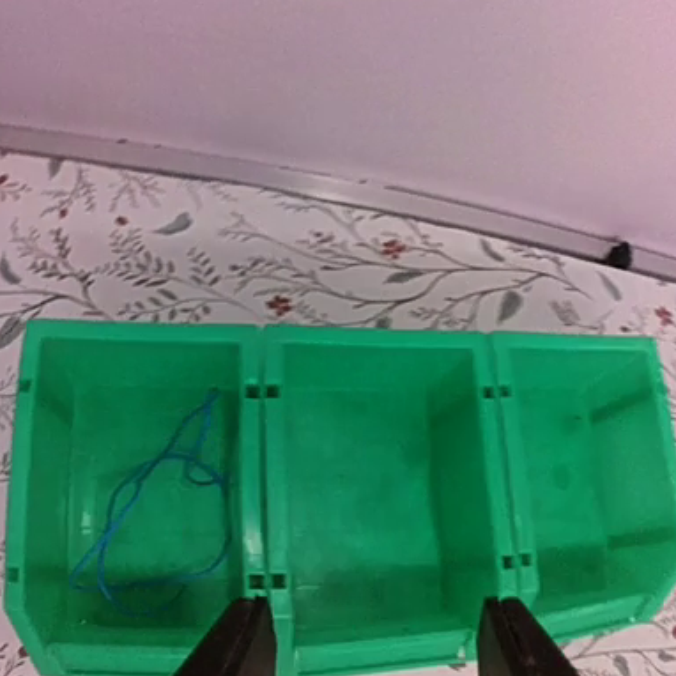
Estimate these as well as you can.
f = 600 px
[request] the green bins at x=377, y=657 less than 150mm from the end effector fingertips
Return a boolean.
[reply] false
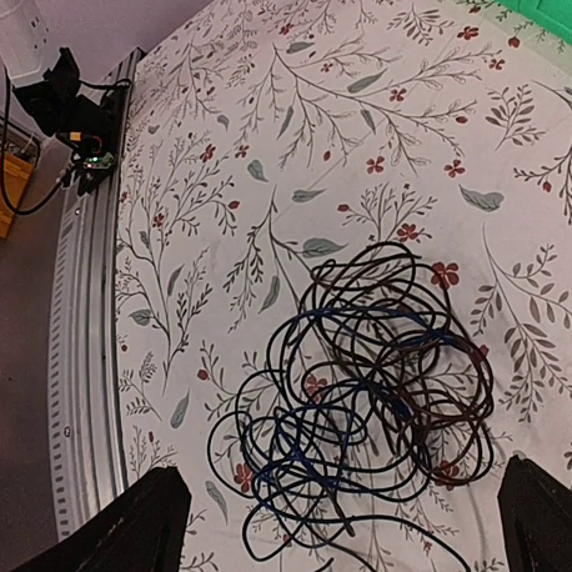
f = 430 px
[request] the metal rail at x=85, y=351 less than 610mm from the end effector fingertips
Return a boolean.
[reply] true
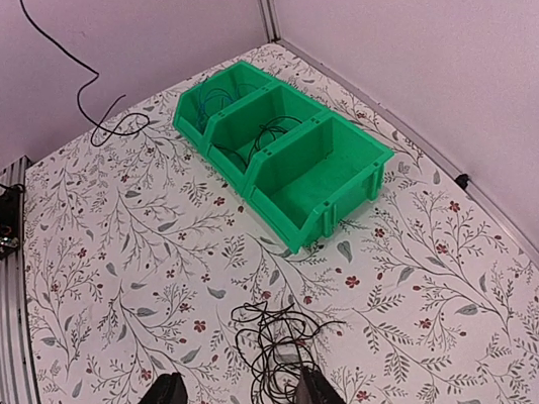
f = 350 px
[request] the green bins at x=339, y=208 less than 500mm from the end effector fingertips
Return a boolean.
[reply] true
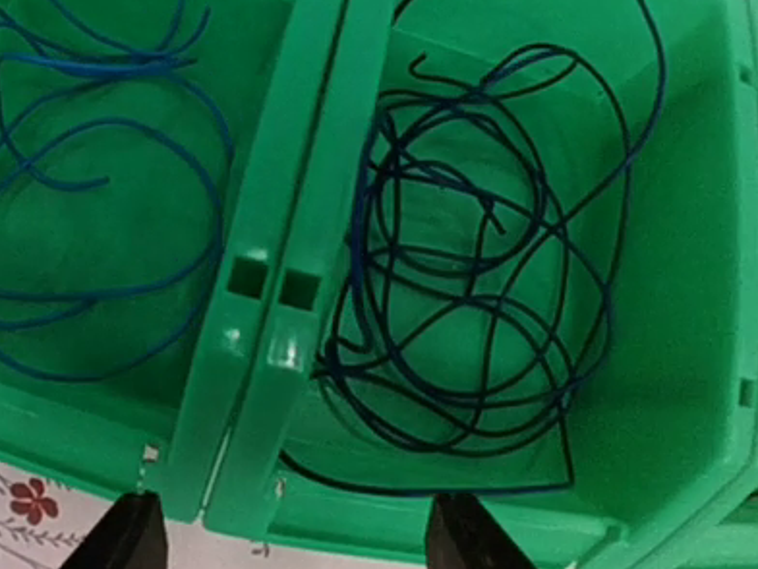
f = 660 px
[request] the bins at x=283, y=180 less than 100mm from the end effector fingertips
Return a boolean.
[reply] true
